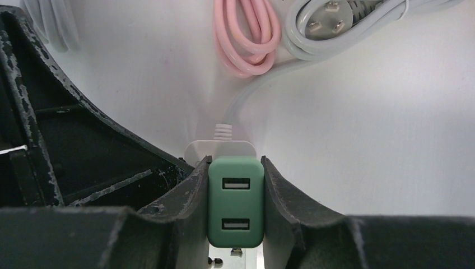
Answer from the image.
(1) The distance from the gripper fingertips to the mint-green USB plug at (234, 172) is what? I need it in cm.
Solution: Roughly 3.9 cm.
